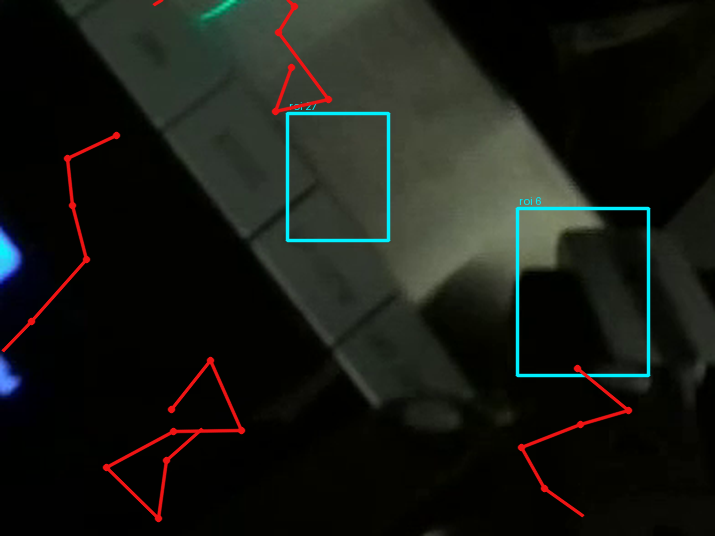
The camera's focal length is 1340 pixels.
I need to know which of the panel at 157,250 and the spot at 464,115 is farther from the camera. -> the spot at 464,115
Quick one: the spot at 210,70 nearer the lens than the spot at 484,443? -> no
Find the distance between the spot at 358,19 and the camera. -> 172 millimeters
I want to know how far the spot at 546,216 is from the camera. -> 181 millimeters
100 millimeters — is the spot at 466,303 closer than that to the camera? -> no
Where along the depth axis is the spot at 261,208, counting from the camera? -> 159 millimeters
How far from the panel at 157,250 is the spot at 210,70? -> 23 millimeters
